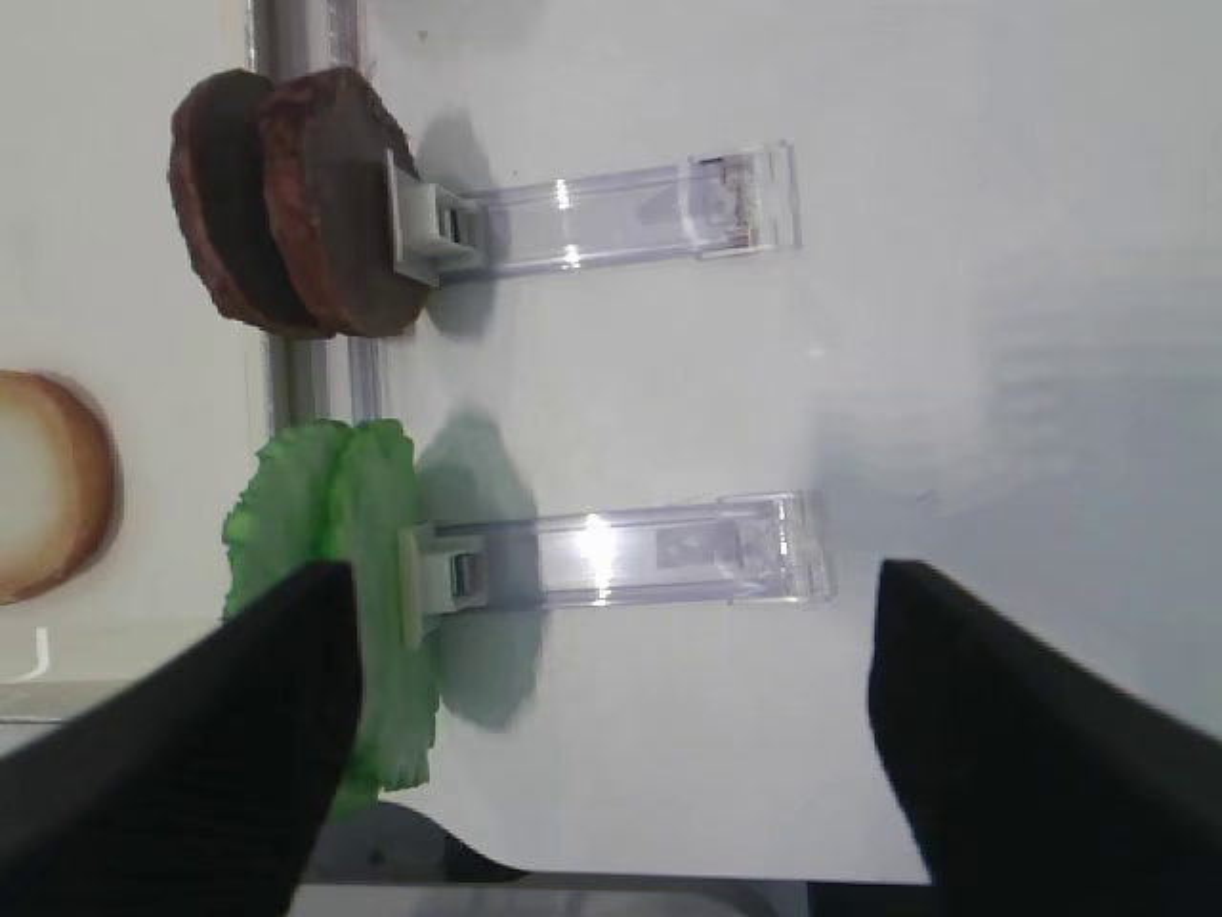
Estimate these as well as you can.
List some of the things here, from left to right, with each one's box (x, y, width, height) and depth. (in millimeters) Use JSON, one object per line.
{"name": "brown toy patty", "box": [168, 71, 162, 267], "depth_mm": 290}
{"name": "brown toy patty", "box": [260, 67, 170, 269], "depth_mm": 286}

